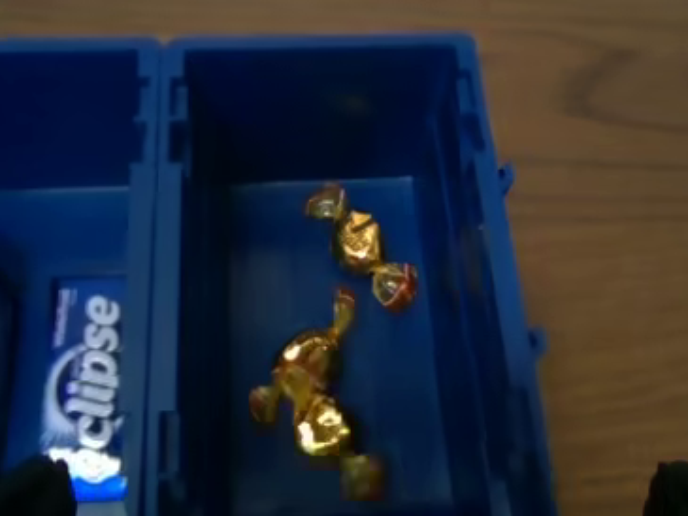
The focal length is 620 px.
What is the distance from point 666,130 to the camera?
298 mm

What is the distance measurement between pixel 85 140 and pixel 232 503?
0.140 meters

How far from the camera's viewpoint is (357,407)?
229mm

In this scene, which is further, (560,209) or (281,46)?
(560,209)

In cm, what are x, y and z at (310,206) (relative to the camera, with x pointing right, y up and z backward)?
(-1.4, 2.1, -25.9)

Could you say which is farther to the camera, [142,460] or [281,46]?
[281,46]

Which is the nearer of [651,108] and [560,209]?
[560,209]

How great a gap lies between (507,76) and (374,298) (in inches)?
5.50

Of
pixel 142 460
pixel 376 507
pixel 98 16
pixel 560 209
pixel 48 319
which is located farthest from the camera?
pixel 98 16

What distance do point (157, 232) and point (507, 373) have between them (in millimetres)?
100

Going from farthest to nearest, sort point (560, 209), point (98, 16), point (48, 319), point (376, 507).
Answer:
1. point (98, 16)
2. point (560, 209)
3. point (48, 319)
4. point (376, 507)

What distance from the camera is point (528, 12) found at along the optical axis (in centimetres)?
32.3

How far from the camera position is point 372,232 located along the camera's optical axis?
244mm

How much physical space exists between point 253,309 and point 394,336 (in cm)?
5.6

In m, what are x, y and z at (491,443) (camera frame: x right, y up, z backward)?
(0.043, -0.054, -0.177)

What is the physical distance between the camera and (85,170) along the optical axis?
9.66 inches

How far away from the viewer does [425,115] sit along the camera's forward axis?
0.230m

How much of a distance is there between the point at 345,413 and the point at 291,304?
4.9 centimetres

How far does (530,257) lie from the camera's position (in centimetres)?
26.6

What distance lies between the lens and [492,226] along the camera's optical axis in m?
0.173

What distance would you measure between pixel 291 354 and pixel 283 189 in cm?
7.5

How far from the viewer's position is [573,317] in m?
0.256

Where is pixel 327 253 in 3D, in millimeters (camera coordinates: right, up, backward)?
(-7, 2, -254)
